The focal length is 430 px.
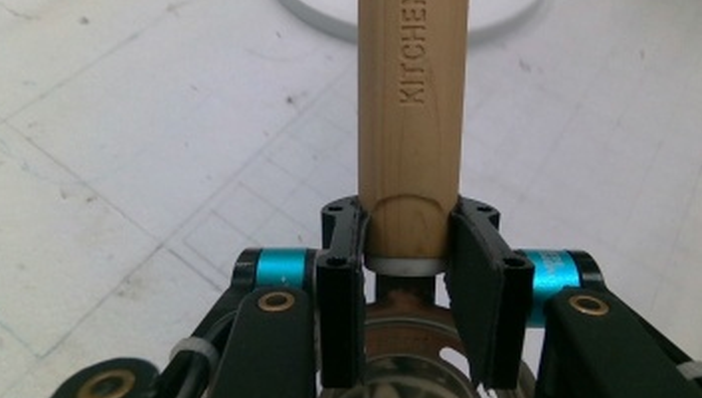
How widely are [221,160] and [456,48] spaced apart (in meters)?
0.164

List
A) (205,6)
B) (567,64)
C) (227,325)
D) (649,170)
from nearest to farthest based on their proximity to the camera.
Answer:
(227,325)
(649,170)
(567,64)
(205,6)

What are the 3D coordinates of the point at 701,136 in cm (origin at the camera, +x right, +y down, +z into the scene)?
(19.9, -3.6, 23.8)

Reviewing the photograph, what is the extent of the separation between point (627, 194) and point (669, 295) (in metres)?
0.055

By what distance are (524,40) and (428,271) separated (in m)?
0.237

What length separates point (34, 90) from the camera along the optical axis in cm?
25.3

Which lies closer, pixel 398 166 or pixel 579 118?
pixel 398 166

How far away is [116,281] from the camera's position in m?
0.192

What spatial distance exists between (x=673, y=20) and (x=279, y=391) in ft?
1.197

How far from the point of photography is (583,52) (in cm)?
27.4

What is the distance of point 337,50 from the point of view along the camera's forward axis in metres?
0.274

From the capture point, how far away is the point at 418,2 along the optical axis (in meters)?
0.087

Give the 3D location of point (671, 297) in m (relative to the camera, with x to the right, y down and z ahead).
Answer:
(0.145, 0.044, 0.188)

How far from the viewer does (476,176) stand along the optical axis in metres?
0.223

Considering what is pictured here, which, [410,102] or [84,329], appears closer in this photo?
[410,102]

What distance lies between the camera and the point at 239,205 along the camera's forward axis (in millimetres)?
213

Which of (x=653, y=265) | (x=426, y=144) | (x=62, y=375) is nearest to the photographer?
(x=426, y=144)

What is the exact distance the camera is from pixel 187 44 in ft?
0.903

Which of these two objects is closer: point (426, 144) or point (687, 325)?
point (426, 144)

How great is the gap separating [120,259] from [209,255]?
0.040 m

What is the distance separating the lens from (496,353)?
0.244 feet

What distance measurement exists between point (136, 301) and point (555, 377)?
0.175m

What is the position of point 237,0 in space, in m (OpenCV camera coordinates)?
(-0.077, -0.135, 0.300)
